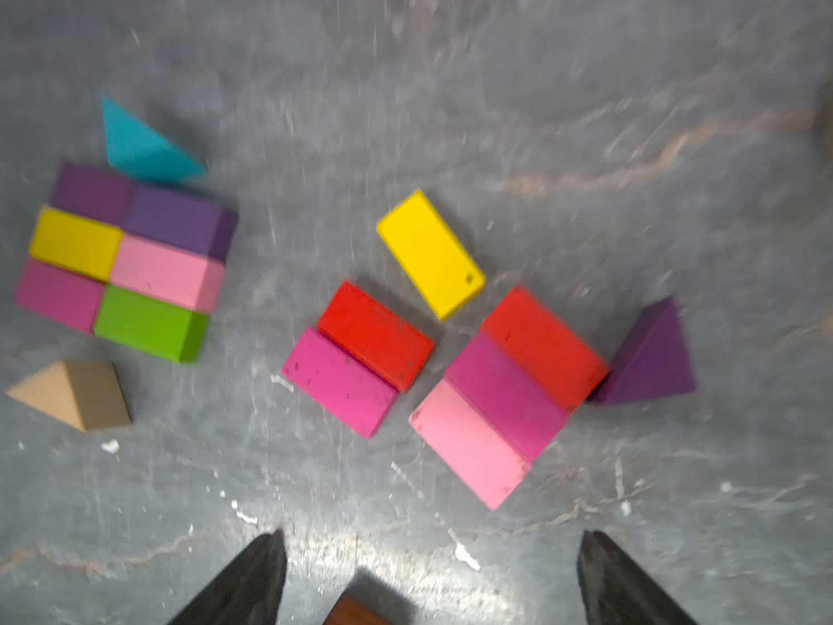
Question: From the camera's point of view, is the yellow brick near (x=431, y=253) or the purple wedge near (x=649, y=358) farther away?
Answer: the yellow brick

Question: Before I pick it up, is the yellow brick near (x=431, y=253) wider than 1.9 centimetres?
Answer: yes

Question: So how long's the yellow brick near (x=431, y=253) in centimetres? Round it. Write numbers in words.
Answer: six centimetres

